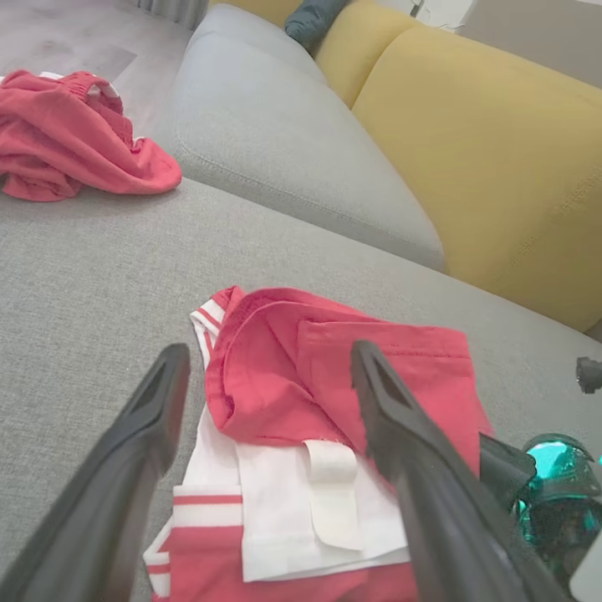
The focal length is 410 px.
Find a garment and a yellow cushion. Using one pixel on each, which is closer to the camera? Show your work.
Garment: pixel (38, 128), depth ≈ 27.3 cm
Yellow cushion: pixel (558, 181), depth ≈ 64.4 cm
Compare the depths: 27.3 < 64.4
Answer: garment
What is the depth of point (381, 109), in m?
1.290
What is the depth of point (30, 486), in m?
0.173
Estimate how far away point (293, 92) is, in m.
1.037
